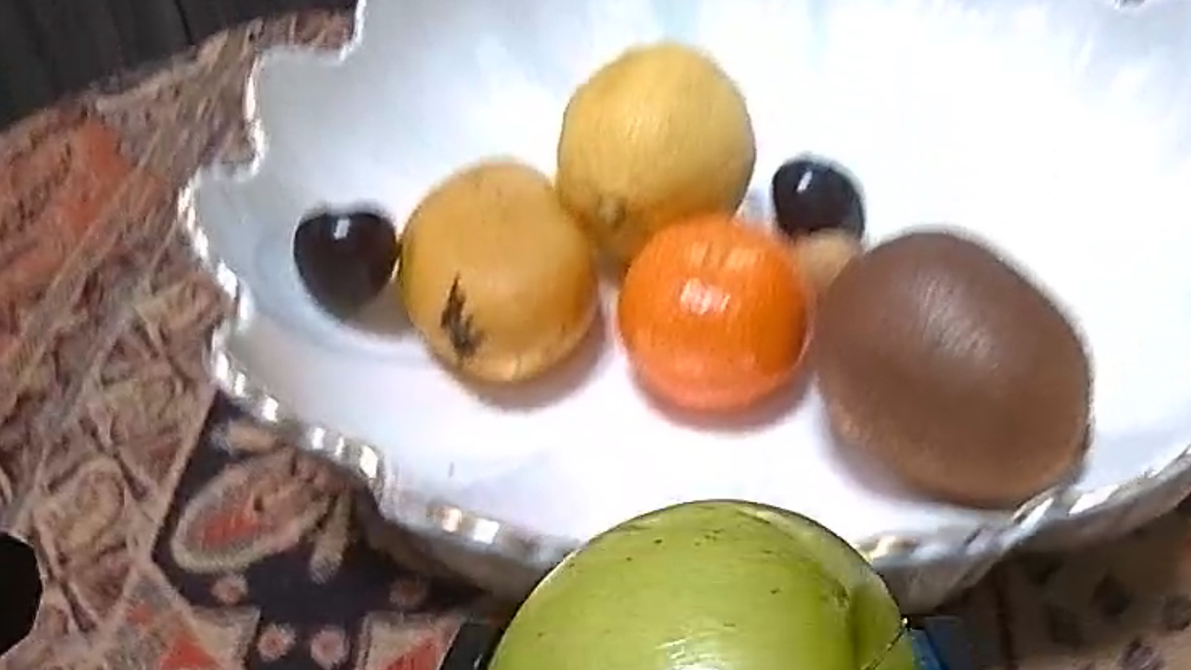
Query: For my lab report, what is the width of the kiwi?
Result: 6.2 cm
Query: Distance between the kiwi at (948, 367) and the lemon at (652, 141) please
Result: 9.8 cm
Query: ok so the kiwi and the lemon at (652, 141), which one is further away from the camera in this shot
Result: the lemon
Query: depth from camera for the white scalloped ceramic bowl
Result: 30.2 cm
